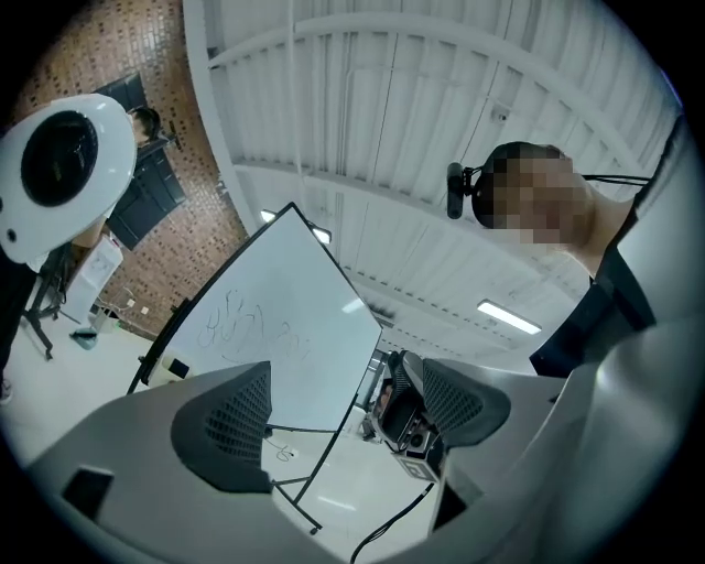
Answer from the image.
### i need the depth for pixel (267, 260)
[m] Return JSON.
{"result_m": 0.641}

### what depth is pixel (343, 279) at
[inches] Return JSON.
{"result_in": 40.4}

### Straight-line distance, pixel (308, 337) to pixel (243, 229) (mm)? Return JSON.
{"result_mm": 3007}

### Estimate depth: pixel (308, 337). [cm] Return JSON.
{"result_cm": 81.5}

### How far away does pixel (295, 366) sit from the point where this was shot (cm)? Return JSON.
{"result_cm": 74.3}

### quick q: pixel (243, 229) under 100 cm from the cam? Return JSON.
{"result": false}

